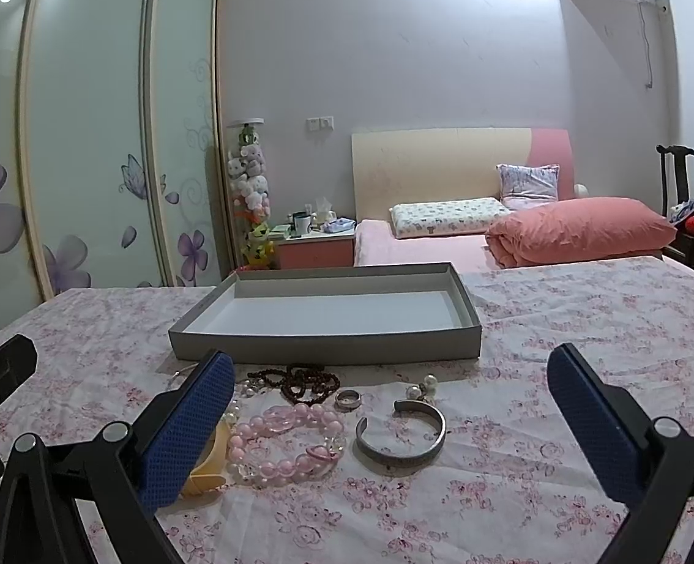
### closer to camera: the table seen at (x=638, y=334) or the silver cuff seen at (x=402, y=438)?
Should be the silver cuff.

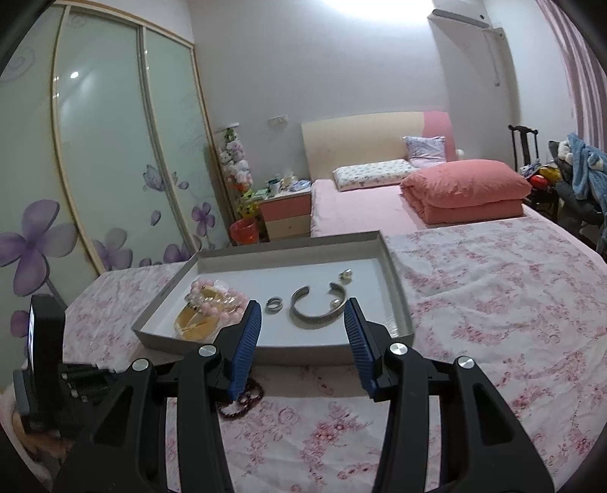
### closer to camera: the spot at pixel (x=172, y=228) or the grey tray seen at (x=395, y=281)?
Should be the grey tray seen at (x=395, y=281).

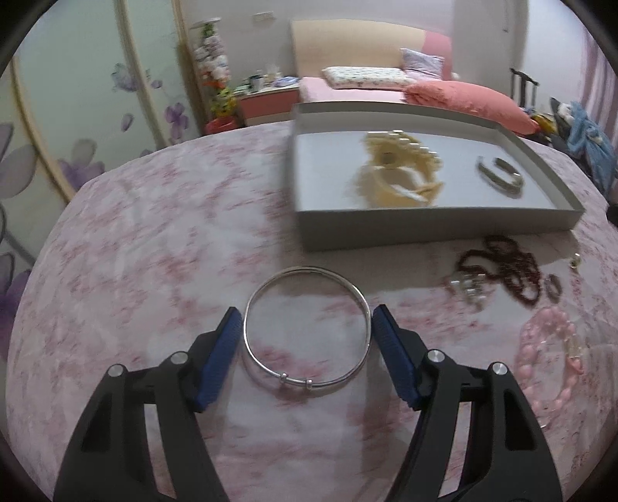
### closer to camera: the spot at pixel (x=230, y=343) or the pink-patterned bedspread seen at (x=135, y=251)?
Should be the spot at pixel (x=230, y=343).

